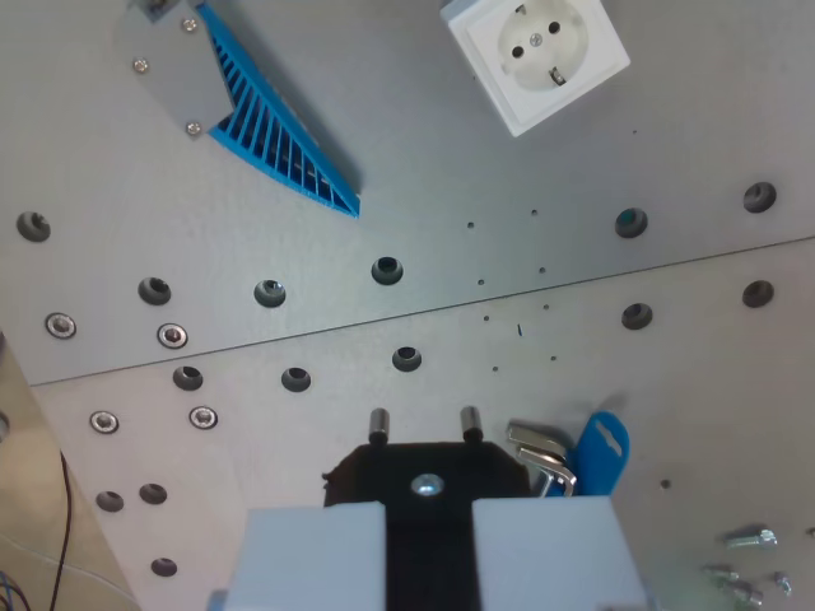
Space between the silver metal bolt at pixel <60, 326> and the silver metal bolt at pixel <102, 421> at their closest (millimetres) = 54
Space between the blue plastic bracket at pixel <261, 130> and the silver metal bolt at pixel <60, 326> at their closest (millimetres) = 159
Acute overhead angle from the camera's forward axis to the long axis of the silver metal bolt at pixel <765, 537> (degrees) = 80
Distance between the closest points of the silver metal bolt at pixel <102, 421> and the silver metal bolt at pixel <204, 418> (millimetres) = 46
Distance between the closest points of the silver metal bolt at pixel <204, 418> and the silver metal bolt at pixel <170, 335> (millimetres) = 44
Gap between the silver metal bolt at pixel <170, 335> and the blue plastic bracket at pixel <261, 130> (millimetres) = 125
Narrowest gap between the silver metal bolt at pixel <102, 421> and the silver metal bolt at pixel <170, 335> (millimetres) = 65
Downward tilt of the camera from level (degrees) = 63
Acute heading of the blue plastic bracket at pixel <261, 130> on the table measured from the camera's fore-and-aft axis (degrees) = 34
